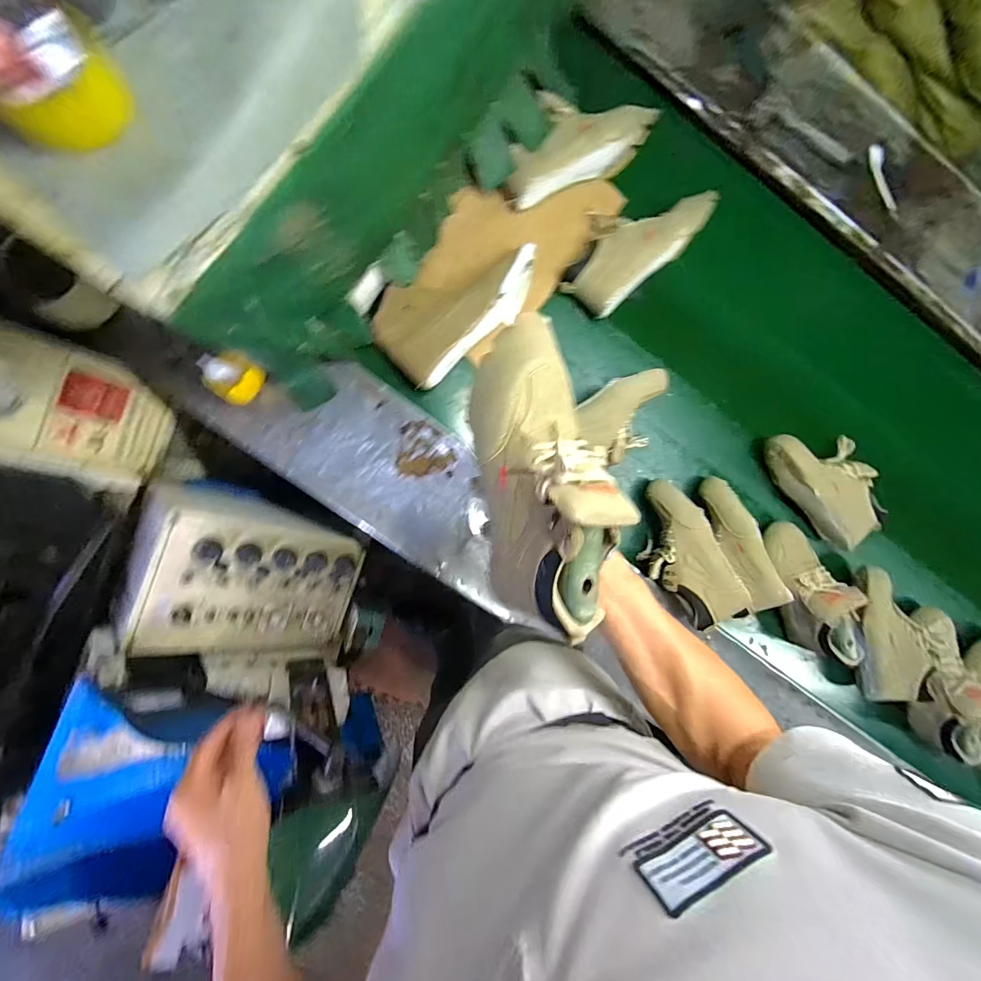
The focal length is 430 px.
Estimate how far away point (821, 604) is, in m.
0.788
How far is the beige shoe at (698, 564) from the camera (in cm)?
80.4
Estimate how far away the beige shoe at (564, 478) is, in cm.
40.4
